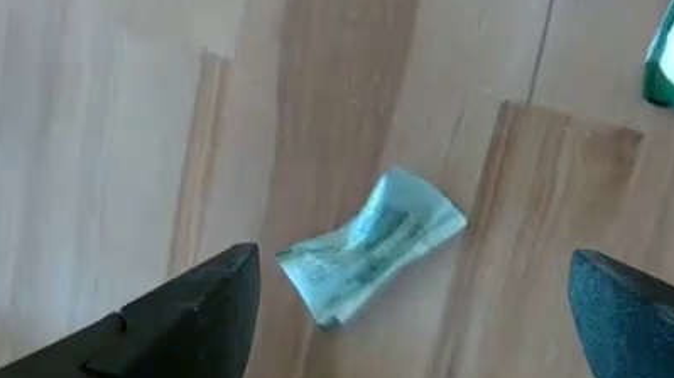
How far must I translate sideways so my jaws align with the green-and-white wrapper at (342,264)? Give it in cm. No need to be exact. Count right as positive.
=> -2
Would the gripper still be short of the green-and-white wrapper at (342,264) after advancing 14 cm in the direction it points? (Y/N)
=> N
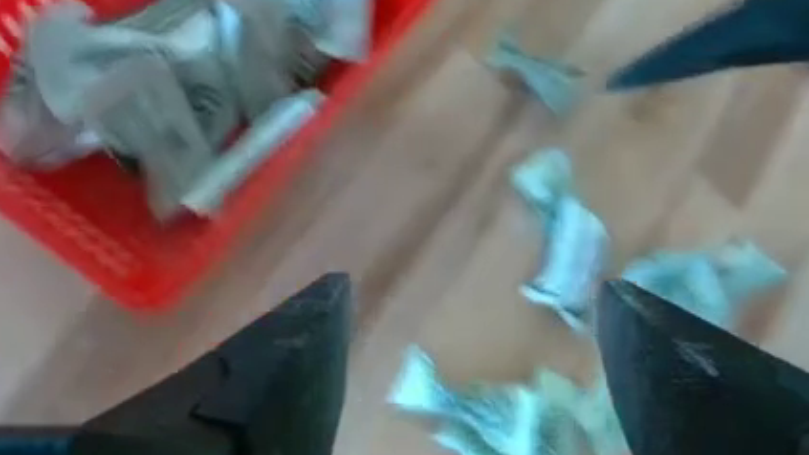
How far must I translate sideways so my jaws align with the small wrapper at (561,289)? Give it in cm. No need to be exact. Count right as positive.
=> 5
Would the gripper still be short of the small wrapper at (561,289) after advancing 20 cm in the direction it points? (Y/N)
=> N
